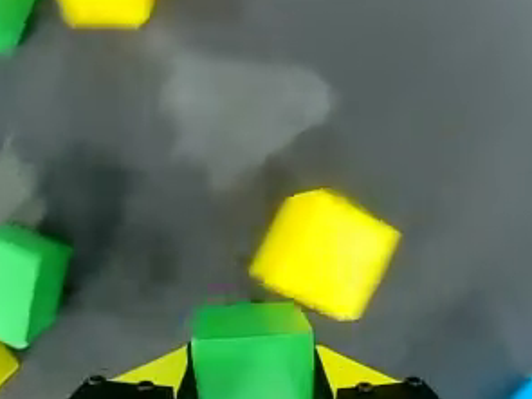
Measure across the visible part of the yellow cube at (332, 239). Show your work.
Physical span ≈ 3.1 cm
Edges: (300, 302), (351, 203)
Span in the image = √((351 − 300)² + (302 − 203)²) = 111 px
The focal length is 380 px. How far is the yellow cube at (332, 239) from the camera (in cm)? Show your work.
Depth = focal length × physical span / span in the image = 380 × 3.1 / 111 = 10.6 cm
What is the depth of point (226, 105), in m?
0.127
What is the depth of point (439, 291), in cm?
14.3
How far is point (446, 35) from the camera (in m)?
0.143
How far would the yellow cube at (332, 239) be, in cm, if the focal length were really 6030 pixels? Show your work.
Depth = focal length × physical span / span in the image = 6030 × 3.1 / 111 = 168.4 cm
